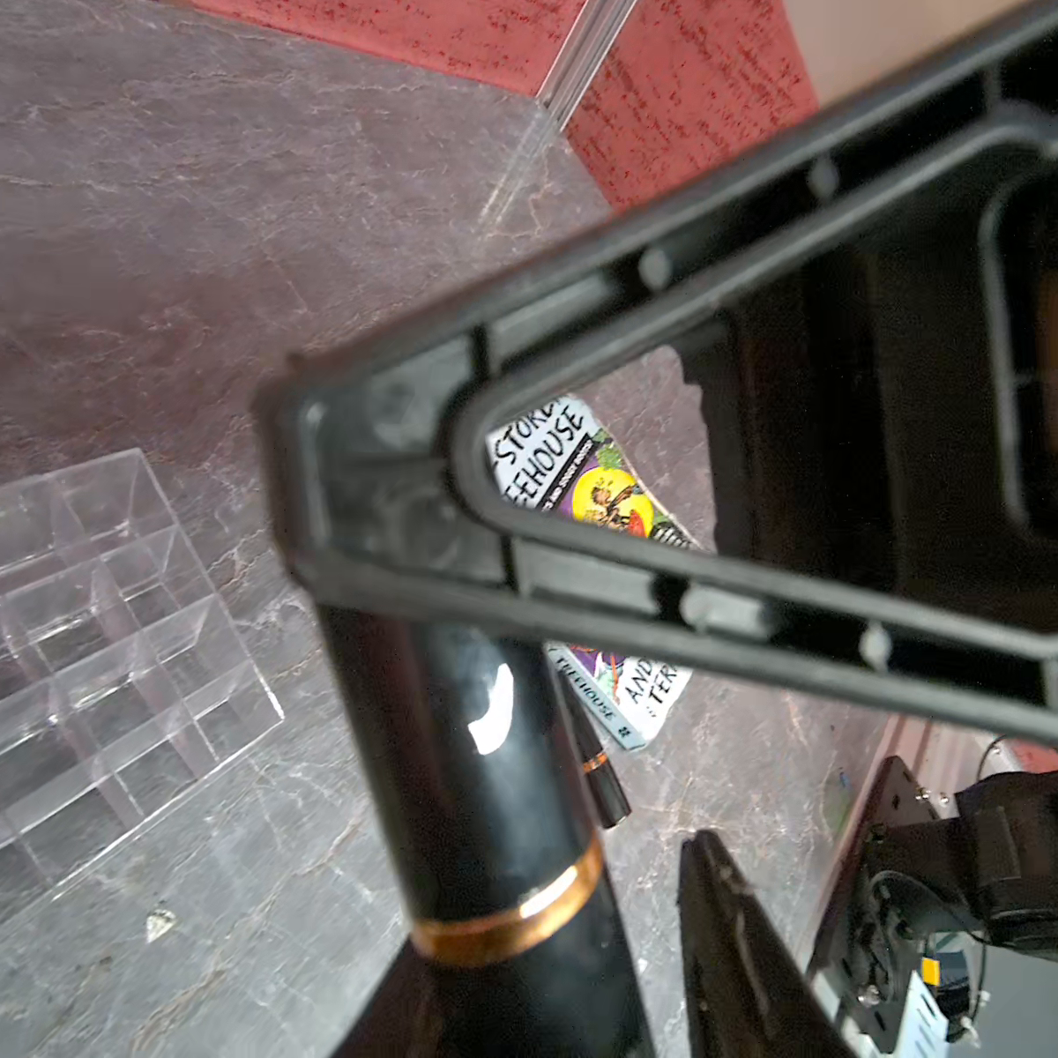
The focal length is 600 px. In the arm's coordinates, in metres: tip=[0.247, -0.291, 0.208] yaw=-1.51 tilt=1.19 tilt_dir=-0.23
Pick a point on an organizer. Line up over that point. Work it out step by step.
Organizer: at (54, 685)
Where the gripper would land: (591, 861)
Gap right in the image ≈ -0.099 m
Gap up in the image ≈ 0.066 m
Image right, in the arm's axes = (cos(yaw), sin(yaw)) = (cos(-1.51), sin(-1.51)) = (0.061, -0.998)
Image up, in the arm's axes = (-sin(yaw), cos(yaw)) = (0.998, 0.061)
Move = gap right × image right + gap up × image up = -0.099 × (0.061, -0.998) + 0.066 × (0.998, 0.061) = (0.060, 0.103) m
New position = tip + move = (0.247, -0.291) + (0.060, 0.103) = (0.307, -0.188) m
Length of the move = √(0.060² + 0.103²) = 0.119 m
Lined up already (within 0.02 m)? 0.119 ≥ 0.02, so no
